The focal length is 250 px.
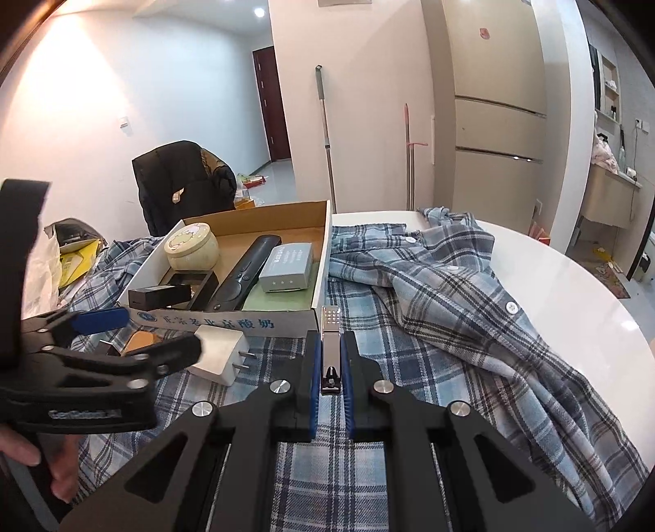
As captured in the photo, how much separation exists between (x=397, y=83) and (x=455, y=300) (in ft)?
5.041

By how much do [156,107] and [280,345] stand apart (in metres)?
2.539

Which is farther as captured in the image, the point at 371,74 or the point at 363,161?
the point at 363,161

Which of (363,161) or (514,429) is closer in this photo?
(514,429)

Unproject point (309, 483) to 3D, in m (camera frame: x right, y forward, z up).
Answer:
(-0.011, 0.117, -0.132)

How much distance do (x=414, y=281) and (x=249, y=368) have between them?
15.9cm

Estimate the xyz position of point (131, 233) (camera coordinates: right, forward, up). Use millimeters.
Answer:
(-1539, 1528, 312)

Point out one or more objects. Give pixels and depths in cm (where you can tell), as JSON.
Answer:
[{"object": "round white table", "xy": [573, 287]}, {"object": "metal nail clipper", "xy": [330, 356], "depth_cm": 11.0}, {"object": "blue plaid shirt", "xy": [450, 311], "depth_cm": 17.5}]

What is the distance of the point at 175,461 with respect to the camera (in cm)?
4.6

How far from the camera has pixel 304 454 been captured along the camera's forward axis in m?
0.134

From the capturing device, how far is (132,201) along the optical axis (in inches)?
59.10

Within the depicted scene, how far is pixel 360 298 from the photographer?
0.247 m

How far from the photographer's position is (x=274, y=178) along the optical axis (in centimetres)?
329.4

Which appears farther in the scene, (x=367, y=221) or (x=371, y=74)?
(x=371, y=74)

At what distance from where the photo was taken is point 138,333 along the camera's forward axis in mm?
208

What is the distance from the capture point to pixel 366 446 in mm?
135

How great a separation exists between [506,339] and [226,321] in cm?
22.6

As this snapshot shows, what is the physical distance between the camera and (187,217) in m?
1.315
